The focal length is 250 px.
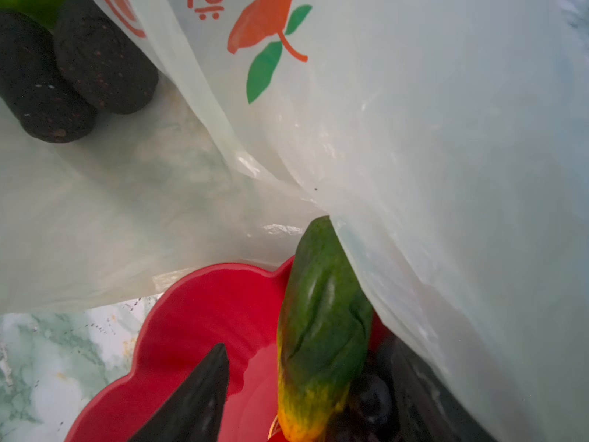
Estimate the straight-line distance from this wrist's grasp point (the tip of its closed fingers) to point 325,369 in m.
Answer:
0.01

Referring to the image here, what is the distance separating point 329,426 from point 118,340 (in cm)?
16.3

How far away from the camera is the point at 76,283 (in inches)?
7.67

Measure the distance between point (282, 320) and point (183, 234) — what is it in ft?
0.38

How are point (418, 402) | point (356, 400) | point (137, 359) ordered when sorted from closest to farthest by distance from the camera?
1. point (418, 402)
2. point (356, 400)
3. point (137, 359)

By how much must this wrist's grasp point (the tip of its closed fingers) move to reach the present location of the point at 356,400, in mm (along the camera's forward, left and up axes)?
(9, -22, -23)

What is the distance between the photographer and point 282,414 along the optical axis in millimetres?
114

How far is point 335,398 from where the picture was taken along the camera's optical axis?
106 mm

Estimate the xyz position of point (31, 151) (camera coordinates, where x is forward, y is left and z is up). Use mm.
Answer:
(208, 207, 52)

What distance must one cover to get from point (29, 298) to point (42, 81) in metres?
0.14

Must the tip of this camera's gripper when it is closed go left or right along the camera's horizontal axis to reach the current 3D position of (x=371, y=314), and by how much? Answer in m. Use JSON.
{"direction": "right", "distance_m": 0.028}

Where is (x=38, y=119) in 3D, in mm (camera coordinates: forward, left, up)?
(170, 165, 62)

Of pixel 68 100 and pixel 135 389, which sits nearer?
pixel 135 389

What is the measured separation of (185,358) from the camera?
0.515 feet

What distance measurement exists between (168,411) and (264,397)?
0.430 feet

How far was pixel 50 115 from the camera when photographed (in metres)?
0.17

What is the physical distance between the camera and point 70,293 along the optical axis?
0.638 feet

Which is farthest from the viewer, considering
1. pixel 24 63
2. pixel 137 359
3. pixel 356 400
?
pixel 24 63

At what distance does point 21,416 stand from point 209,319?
158 millimetres

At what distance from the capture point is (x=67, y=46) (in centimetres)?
16.0

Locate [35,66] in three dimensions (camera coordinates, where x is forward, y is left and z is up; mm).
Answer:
(165, 163, 91)

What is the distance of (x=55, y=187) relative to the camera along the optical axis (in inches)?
8.00

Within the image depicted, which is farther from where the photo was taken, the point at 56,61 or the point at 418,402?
the point at 56,61

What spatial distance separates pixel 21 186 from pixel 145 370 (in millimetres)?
177

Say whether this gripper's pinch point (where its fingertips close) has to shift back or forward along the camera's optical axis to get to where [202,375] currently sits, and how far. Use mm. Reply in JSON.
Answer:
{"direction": "back", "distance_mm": 19}

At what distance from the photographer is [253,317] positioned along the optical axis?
0.16 metres

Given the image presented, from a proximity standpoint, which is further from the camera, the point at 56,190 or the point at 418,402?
the point at 56,190
